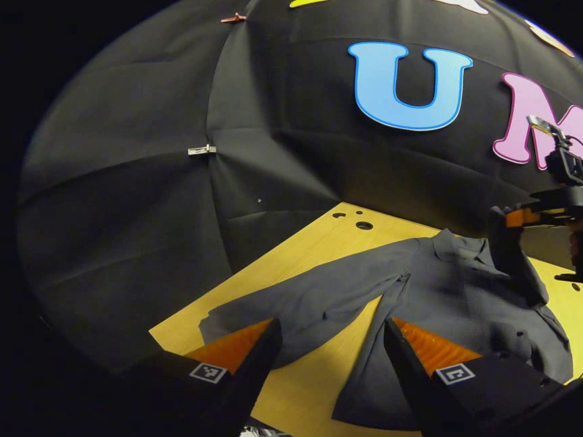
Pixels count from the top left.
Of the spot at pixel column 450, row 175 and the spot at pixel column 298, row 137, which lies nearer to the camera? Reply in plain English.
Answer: The spot at pixel column 450, row 175 is closer.
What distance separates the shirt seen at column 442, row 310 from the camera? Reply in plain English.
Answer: It's 29.0 centimeters away.
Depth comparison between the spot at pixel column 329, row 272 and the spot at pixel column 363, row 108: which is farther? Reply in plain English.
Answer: My answer is the spot at pixel column 363, row 108.
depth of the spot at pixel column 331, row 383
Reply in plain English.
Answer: 20.4 centimeters from the camera.
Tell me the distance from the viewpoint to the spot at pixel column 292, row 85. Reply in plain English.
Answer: Somewhere near 58.6 centimeters.
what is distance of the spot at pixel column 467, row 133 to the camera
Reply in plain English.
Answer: About 36.6 centimeters from the camera.
